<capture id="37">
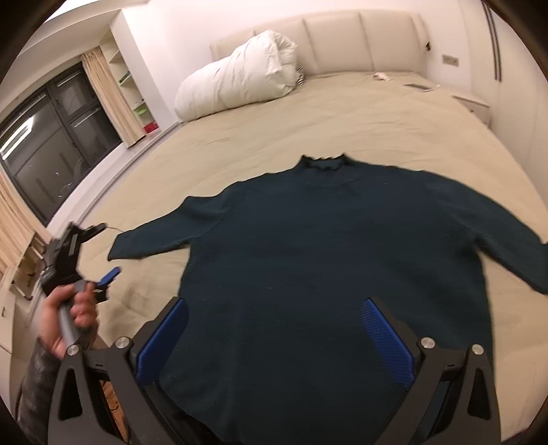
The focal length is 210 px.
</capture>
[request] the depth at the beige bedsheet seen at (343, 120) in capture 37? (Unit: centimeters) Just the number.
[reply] 58.6
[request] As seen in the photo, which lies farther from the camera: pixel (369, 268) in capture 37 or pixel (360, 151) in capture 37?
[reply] pixel (360, 151) in capture 37
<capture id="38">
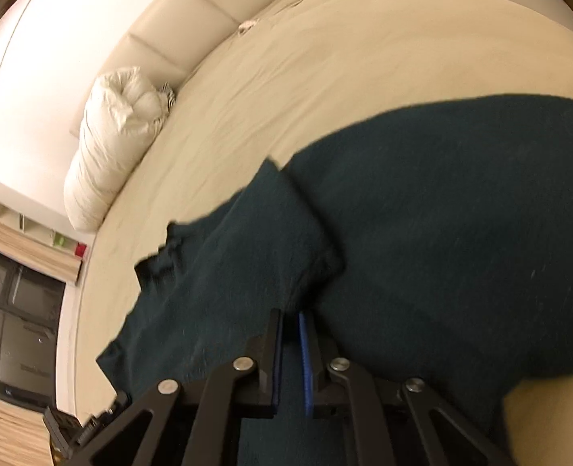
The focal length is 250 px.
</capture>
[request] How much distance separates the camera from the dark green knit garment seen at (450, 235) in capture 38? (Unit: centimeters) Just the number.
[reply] 8.2
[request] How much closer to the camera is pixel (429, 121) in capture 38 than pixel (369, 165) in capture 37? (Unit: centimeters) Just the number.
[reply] 25.6
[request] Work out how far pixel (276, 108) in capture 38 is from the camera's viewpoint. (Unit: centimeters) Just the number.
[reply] 26.1
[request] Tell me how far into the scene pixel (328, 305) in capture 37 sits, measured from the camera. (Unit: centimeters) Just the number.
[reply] 23.3
